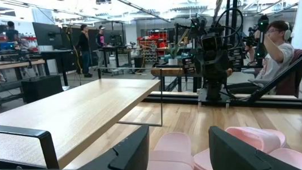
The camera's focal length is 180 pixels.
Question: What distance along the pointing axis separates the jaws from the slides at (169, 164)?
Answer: 16.3 cm forward.

